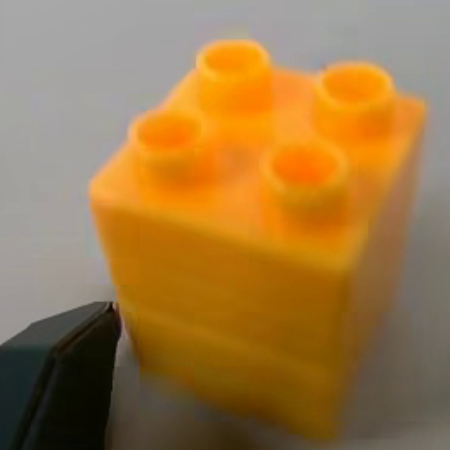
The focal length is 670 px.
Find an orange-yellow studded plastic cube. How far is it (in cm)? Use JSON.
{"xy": [251, 203], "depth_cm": 7.6}
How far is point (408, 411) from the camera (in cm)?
10.0
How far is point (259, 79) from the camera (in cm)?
8.4
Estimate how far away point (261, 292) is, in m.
0.079
